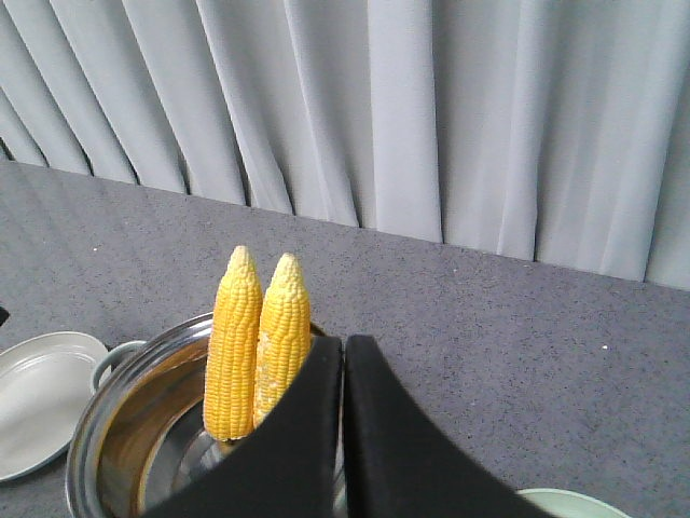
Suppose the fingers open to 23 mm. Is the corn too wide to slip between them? yes
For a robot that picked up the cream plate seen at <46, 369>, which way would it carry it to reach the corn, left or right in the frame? right
